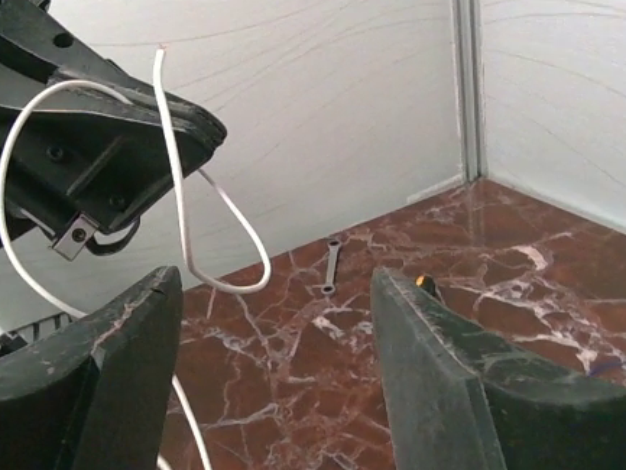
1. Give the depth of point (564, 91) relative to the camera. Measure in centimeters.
79.8
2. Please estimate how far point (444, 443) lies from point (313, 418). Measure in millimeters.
510
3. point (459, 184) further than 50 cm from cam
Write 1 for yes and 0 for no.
1
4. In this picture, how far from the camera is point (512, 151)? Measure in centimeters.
93.8
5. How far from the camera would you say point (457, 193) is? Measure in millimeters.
948
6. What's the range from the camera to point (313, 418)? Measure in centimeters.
56.3
